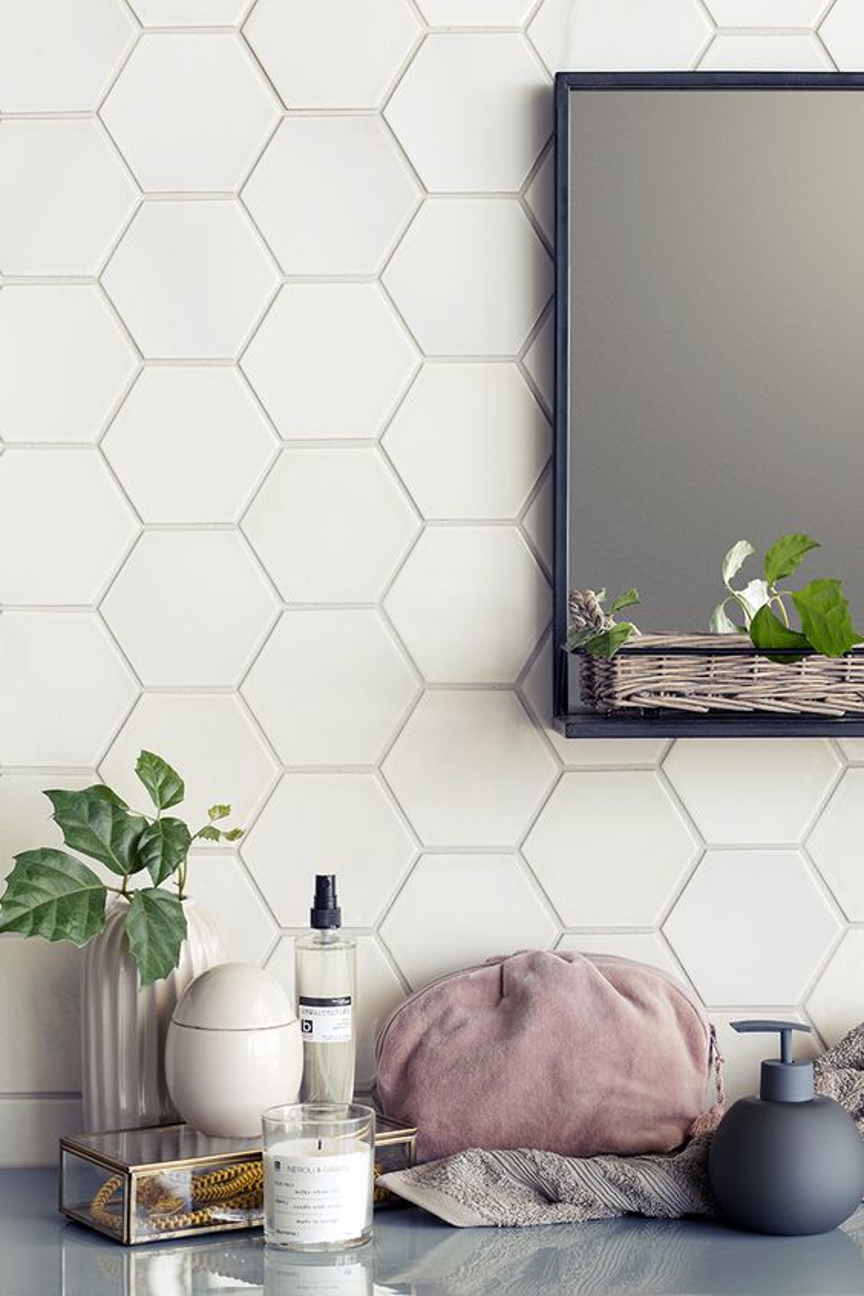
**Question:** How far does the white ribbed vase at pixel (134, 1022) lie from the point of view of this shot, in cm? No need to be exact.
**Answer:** 159 centimetres

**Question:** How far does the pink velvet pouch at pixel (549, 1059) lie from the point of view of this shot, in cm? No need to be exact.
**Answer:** 159 centimetres

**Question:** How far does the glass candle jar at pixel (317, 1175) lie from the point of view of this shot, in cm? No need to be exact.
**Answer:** 144 centimetres

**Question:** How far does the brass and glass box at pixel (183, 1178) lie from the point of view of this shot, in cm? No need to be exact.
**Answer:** 148 centimetres

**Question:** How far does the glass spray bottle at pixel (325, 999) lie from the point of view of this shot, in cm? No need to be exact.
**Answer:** 157 centimetres

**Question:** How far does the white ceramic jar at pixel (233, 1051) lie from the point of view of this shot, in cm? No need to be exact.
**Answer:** 152 centimetres

